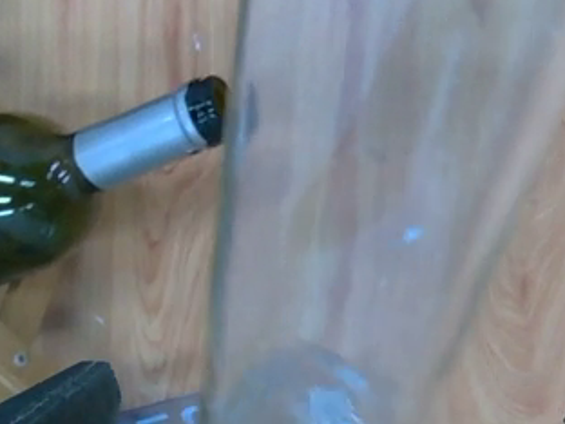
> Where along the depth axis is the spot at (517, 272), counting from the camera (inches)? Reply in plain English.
Relative to the camera, the spot at (517, 272) sits at a depth of 14.1 in.
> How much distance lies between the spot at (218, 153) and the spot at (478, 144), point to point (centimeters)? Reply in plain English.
Between the spot at (218, 153) and the spot at (478, 144), the distance is 14.0 cm.
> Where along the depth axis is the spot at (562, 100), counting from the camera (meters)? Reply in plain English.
The spot at (562, 100) has a depth from the camera of 0.352 m.
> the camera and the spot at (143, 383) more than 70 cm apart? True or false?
False
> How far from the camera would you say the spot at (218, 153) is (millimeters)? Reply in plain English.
The spot at (218, 153) has a depth from the camera of 426 mm.
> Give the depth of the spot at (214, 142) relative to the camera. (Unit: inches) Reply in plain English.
The distance between the lens and the spot at (214, 142) is 13.1 in.
